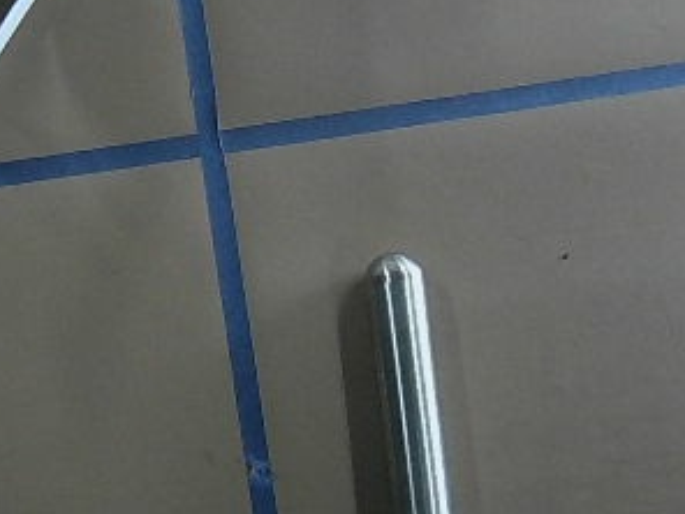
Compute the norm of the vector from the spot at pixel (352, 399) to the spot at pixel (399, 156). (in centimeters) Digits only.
10.0
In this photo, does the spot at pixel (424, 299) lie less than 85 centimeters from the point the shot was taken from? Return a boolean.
true
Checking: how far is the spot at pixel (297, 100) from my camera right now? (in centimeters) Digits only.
43.7
